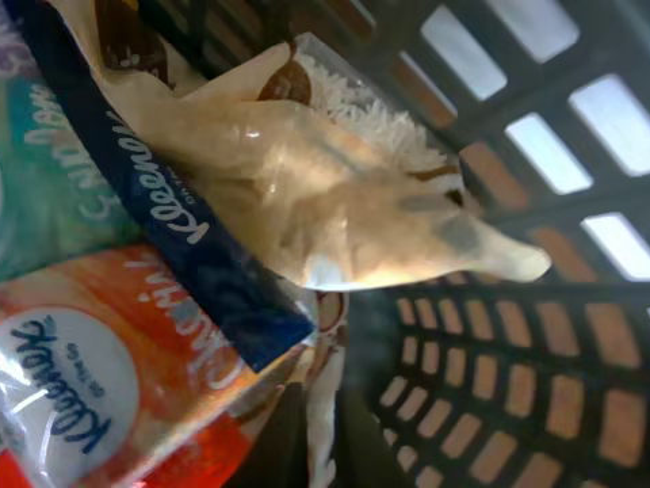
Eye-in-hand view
Where do I need to move, side to side and up and down, to be pointing at the green packet seen at (x=25, y=202)?
Answer: 7 cm left, 4 cm up
Tell me whether the jaws would still fall short of the green packet seen at (x=25, y=202) once pushed 4.8 cm along their axis.
Answer: No
